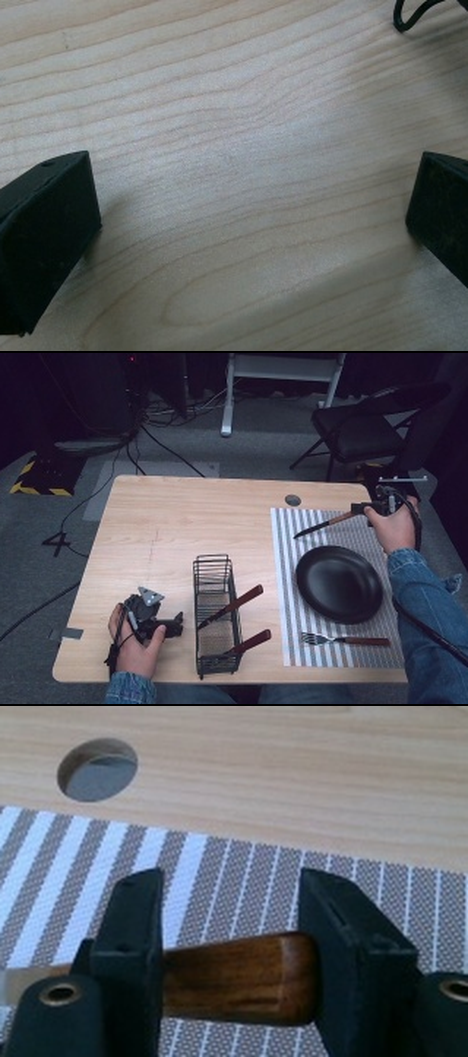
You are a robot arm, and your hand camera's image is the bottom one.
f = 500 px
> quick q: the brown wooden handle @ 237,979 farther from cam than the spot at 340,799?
no
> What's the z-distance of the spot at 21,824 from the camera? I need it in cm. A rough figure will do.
28 cm
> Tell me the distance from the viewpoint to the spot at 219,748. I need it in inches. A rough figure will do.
12 in
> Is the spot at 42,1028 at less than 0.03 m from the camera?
no
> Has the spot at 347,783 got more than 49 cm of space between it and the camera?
no
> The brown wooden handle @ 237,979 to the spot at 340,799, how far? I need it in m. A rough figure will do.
0.20 m
